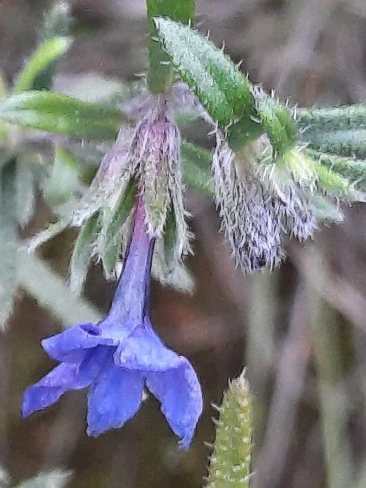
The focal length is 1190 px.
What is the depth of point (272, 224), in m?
0.069
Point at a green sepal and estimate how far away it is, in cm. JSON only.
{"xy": [115, 229], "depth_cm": 7.2}
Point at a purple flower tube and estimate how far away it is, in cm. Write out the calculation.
Position in the image: (121, 357)
Endpoints: (115, 427), (139, 197)
Span in the image = sqrt((139 - 115)^2 + (427 - 197)^2) = 231 px
Real span: about 1.3 cm
Distance = focal length * real span / span in the image = 1190 * 1.3 / 231 = 6.7 cm
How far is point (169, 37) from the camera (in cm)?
6.7
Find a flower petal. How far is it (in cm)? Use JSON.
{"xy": [179, 398], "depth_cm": 6.7}
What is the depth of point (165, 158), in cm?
7.2
